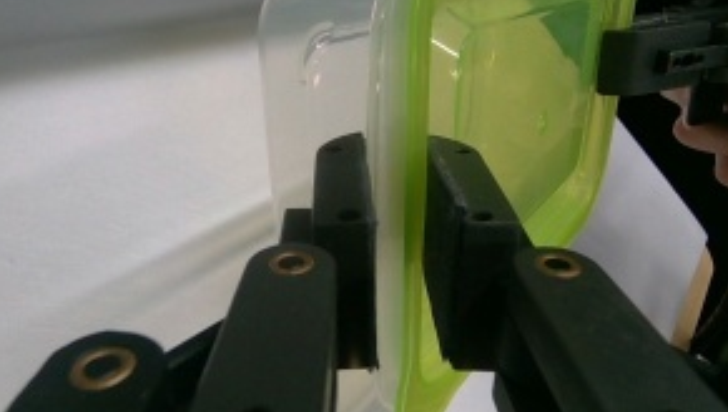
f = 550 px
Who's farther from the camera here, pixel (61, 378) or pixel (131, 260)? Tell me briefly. That's pixel (131, 260).
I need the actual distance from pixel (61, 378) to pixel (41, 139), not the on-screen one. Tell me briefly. 0.140 m
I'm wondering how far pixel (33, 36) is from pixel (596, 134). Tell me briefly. I'd say 0.214 m.
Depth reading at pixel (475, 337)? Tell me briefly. Its depth is about 0.088 m.
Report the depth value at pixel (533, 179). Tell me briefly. The depth is 0.207 m.
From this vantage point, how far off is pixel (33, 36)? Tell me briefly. It's about 0.186 m away.
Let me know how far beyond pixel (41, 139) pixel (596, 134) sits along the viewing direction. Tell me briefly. 0.049 m farther.
